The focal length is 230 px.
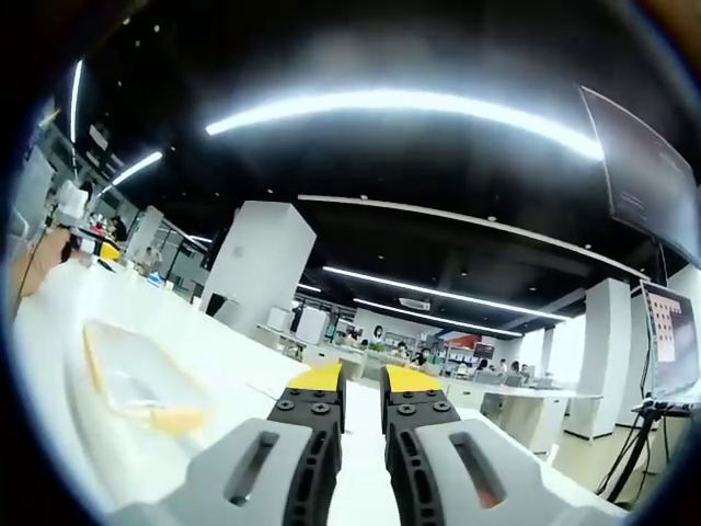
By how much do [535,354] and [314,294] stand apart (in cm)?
585.2

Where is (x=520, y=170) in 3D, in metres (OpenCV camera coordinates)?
(1.598, -0.991, 1.803)

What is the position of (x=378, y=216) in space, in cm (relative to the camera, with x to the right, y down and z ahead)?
(21.8, -75.3, 333.7)

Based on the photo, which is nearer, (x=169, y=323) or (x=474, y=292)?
(x=169, y=323)

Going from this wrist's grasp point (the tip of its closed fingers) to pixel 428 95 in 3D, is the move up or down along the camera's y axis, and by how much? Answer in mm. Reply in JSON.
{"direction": "up", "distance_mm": 1439}

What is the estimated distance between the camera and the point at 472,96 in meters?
1.32

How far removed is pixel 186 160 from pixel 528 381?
840.5 cm

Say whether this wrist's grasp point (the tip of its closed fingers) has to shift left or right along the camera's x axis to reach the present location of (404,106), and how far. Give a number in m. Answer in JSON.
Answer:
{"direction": "right", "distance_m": 0.360}

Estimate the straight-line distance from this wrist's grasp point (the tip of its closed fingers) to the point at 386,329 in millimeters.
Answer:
5035

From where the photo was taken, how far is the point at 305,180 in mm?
3010

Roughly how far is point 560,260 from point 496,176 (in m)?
1.99

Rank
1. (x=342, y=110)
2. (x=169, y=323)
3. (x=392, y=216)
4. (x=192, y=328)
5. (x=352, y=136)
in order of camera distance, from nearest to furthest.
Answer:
(x=169, y=323)
(x=192, y=328)
(x=342, y=110)
(x=352, y=136)
(x=392, y=216)

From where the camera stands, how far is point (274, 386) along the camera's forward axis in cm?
53.6

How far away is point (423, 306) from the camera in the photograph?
4.89 meters

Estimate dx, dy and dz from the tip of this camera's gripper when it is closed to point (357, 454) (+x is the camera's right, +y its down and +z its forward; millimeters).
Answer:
(-21, 253, 164)

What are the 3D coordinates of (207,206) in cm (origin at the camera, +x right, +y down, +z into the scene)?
(-346.0, -135.8, 415.8)

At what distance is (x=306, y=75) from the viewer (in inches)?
58.57

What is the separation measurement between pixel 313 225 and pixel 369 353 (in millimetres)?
2628

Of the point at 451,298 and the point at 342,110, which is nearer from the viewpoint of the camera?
the point at 342,110

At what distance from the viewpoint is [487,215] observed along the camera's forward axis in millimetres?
2589

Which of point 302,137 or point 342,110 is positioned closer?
point 342,110

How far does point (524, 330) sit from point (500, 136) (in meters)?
5.16

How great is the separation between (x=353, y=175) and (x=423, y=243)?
158.1cm

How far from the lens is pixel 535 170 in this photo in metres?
1.71

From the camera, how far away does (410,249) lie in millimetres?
3834

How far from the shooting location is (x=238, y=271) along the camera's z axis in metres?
3.18

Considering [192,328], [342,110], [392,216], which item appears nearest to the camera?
[192,328]
